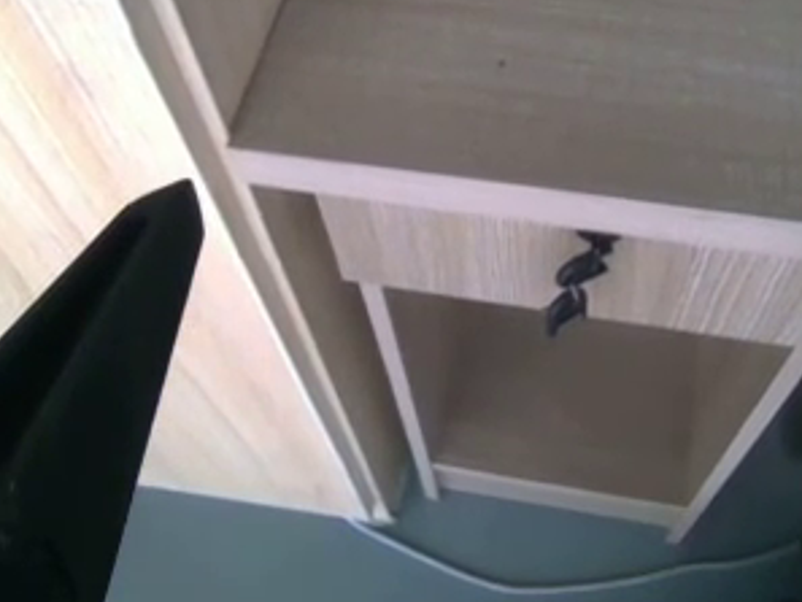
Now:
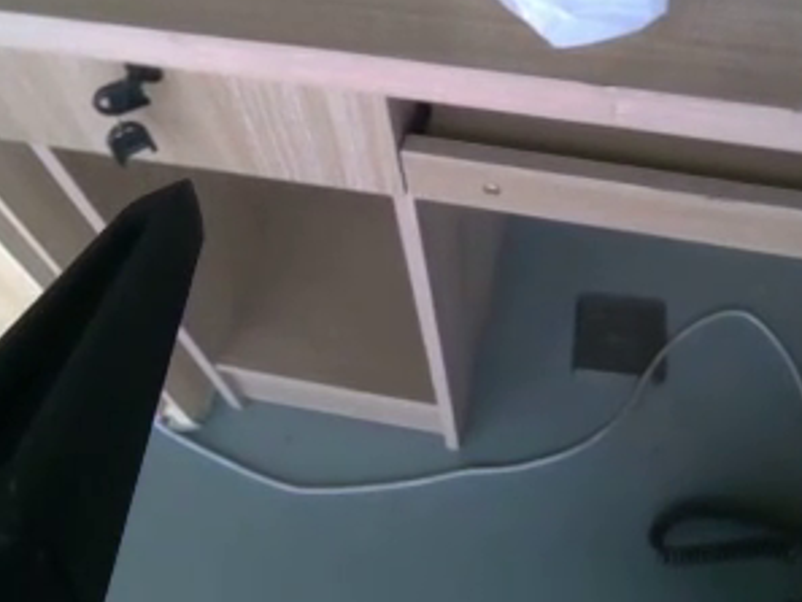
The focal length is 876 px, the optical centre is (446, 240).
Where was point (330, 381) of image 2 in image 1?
[560, 482]
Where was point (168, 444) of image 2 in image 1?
[360, 538]
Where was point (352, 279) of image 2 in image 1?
[568, 366]
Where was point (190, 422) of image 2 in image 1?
[387, 517]
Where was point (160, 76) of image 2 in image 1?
[614, 243]
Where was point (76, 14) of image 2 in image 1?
[571, 185]
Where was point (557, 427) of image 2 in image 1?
[781, 518]
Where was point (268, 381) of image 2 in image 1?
[486, 480]
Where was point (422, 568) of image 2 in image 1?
out of view
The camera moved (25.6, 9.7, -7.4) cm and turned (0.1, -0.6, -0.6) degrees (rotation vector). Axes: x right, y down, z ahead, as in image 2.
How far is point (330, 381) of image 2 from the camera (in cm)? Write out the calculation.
Same point in image 1: (560, 482)
Lens distortion: small
Without the rotation = (560, 482) rotated by (-0.1, 0.6, 0.6) degrees = (567, 485)
Parallax in x = 567 - 330 = 237 px
Pixels from centre = 567 - 446 = 121 px
Depth = (focal length * move right - pixels from centre * move ahead) / parallax = (876 * 25.6 - 121 * (-7.4)) / 237 = (22425.6 - (-895.4)) / 237 = 23321 / 237 = 98.4 cm
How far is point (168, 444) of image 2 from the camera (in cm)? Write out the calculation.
Same point in image 1: (360, 538)
Lens distortion: small
Without the rotation = (360, 538) rotated by (-0.1, 0.6, 0.6) degrees = (366, 539)
Parallax in x = 366 - 168 = 198 px
Pixels from centre = 366 - 446 = -80 px
Depth = (focal length * move right - pixels from centre * move ahead) / parallax = (876 * 25.6 - (-80) * (-7.4)) / 198 = (22425.6 - 592) / 198 = 21833.6 / 198 = 110.3 cm
